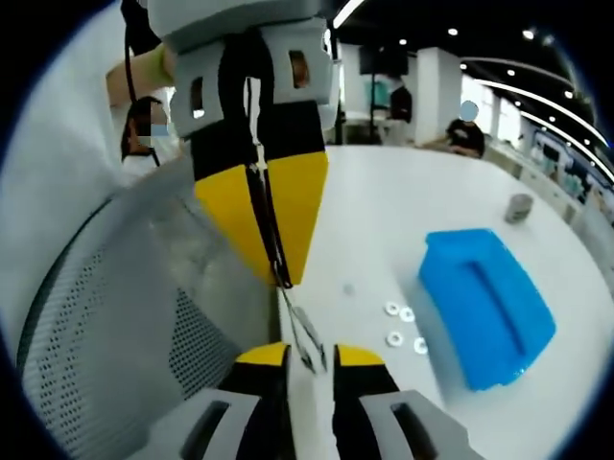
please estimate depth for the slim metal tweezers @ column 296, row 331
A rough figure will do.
0.17 meters

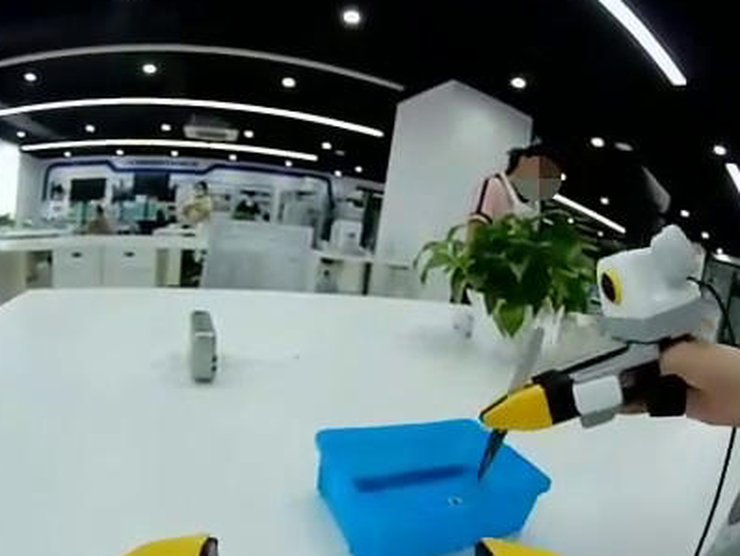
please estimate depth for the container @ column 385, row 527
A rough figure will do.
0.20 meters

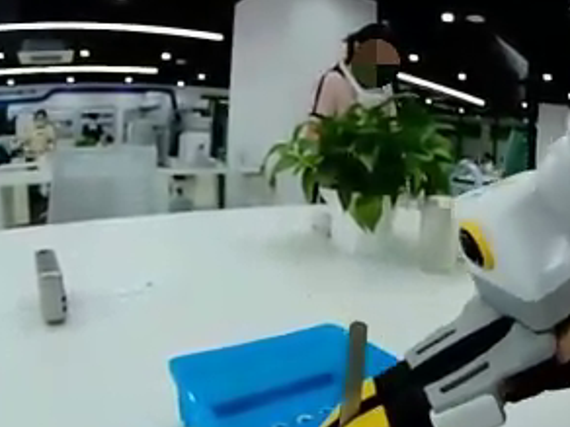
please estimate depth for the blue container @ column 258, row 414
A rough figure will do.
0.31 meters

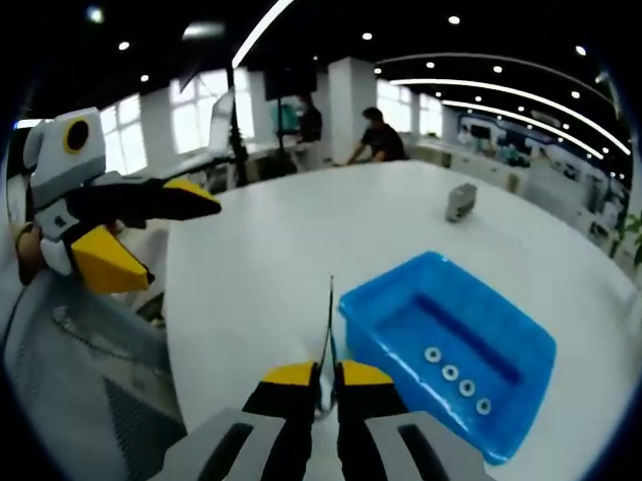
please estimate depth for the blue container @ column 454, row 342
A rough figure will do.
0.16 meters

